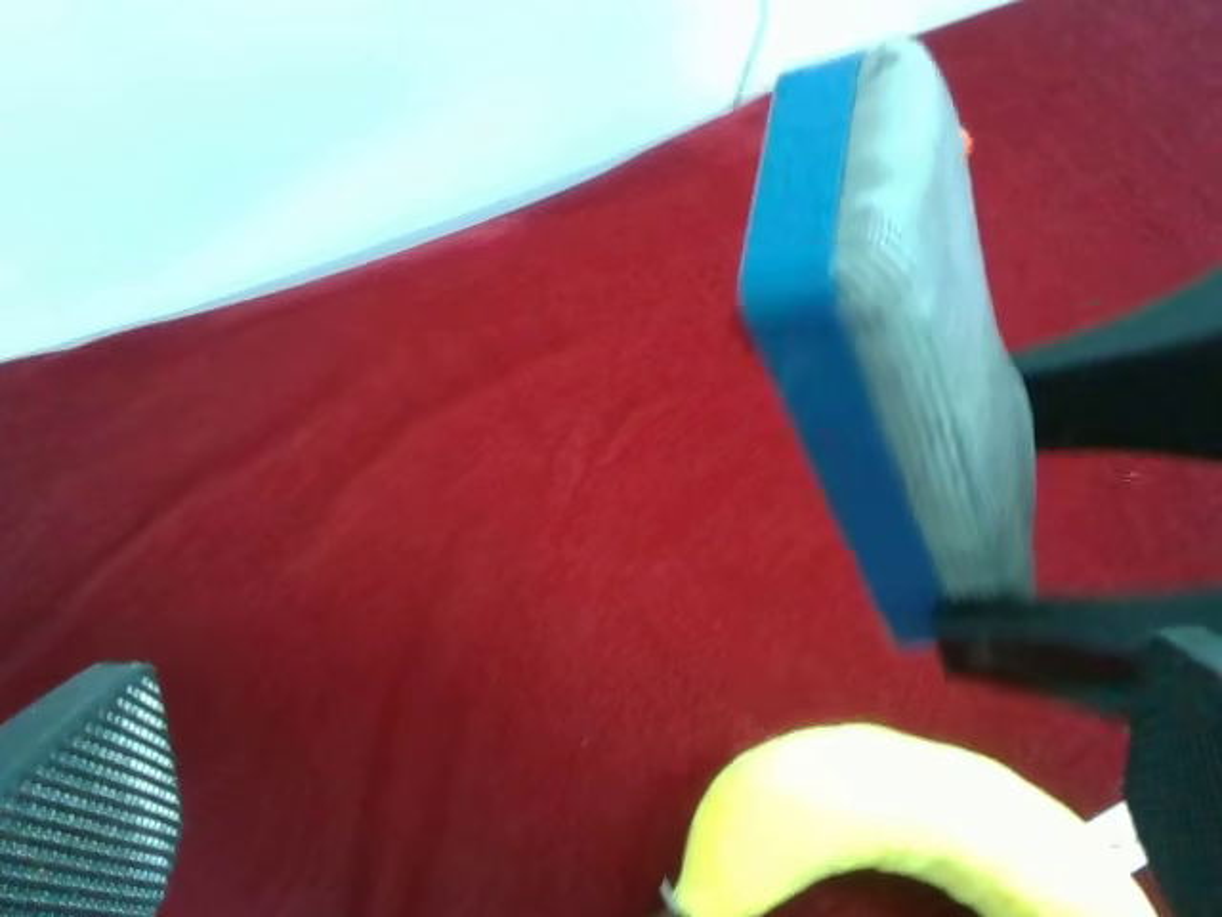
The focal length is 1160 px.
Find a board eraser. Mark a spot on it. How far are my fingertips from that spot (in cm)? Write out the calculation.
Where the fingertips would meet: at (652, 732), depth ≈ 12.0 cm
Board eraser: at (867, 306), depth ≈ 16.6 cm
Ahead = object depth − fingertip depth = 16.6 − 12.0 = 4.6 cm
Right of the fingertips ≈ 3.2 cm
Down from the fingertips ≈ -5.0 cm
Distance = √(ahead² + right² + down²) = √(4.6² + 3.2² + (-5.0)²) = 7.5 cm
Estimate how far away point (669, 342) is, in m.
0.53
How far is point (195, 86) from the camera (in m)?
0.45
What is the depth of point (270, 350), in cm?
49.1
